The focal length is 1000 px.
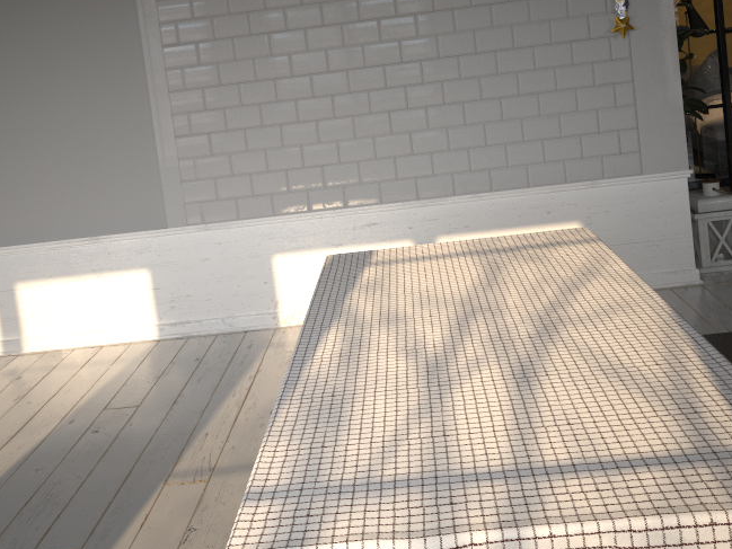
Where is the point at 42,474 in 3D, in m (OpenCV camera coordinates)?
(-1.20, 0.73, 3.77)

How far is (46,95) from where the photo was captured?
5181 millimetres

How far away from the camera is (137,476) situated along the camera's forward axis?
3646mm

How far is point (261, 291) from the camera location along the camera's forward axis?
538 cm

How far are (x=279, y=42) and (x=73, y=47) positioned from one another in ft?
3.61

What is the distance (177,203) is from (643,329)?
361 cm

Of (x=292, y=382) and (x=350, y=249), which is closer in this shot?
(x=292, y=382)

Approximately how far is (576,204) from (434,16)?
1.22 meters

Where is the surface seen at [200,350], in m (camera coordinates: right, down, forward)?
(-0.85, 0.38, 5.13)

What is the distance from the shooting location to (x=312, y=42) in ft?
16.5

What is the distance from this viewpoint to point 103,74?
203 inches

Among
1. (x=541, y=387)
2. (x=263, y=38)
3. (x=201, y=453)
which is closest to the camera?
(x=541, y=387)

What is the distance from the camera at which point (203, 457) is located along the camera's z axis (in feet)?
12.3

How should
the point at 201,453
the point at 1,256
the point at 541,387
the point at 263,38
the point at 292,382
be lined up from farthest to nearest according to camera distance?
1. the point at 1,256
2. the point at 263,38
3. the point at 201,453
4. the point at 292,382
5. the point at 541,387

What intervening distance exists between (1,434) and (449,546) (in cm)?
337

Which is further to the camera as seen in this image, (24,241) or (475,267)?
(24,241)

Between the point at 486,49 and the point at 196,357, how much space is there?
2.13 meters

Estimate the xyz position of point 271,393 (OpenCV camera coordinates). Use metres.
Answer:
(-0.41, 0.51, 4.35)

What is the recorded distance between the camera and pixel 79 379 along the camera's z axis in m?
4.88

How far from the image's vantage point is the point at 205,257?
5345 millimetres

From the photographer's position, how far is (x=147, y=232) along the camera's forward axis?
5.30 m

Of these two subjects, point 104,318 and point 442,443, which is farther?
point 104,318

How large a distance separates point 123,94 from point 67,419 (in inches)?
70.0
